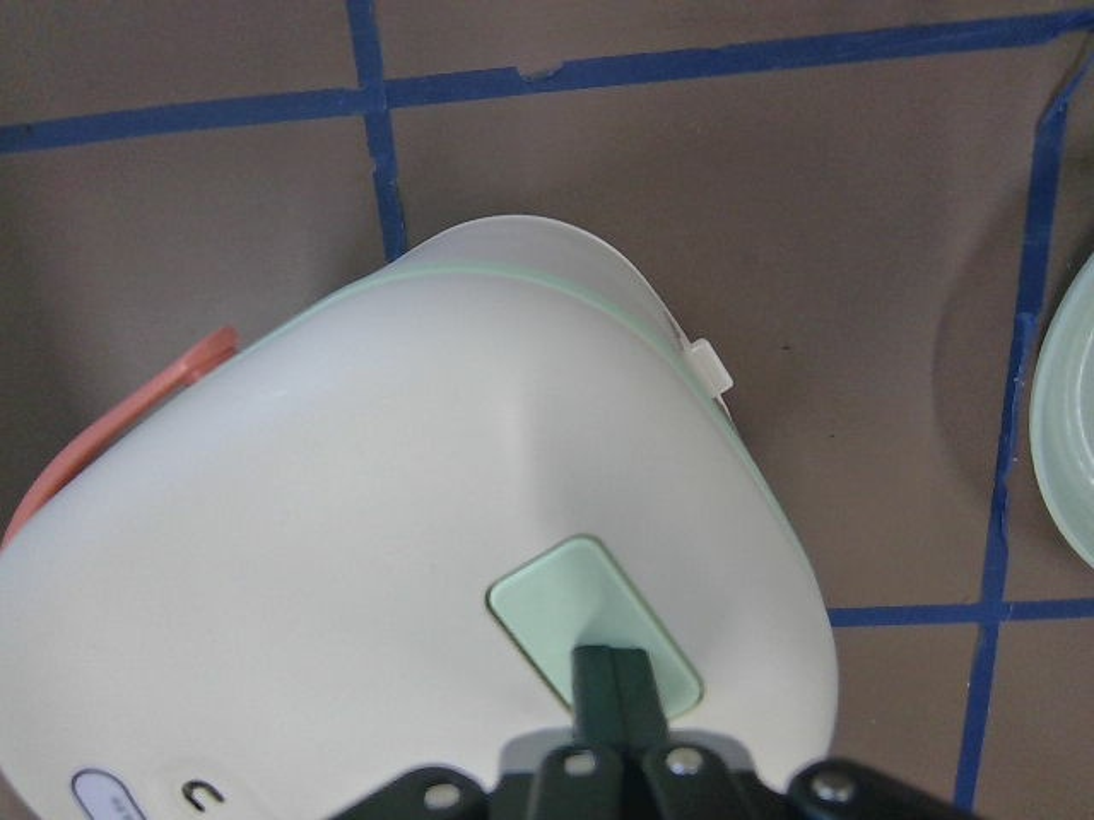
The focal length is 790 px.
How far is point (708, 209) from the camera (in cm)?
29.9
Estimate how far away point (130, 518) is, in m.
0.15
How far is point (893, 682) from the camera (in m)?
0.37
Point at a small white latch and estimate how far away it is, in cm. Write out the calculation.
Pixel: (723, 380)
Opposite edges: (692, 344), (724, 391)
Span in pixels = √((724 - 692)² + (391 - 344)²) = 57 px
Physical span ≈ 1.8 cm
Depth = focal length · physical span / span in pixels = 790 · 1.8 / 57 = 24.9 cm
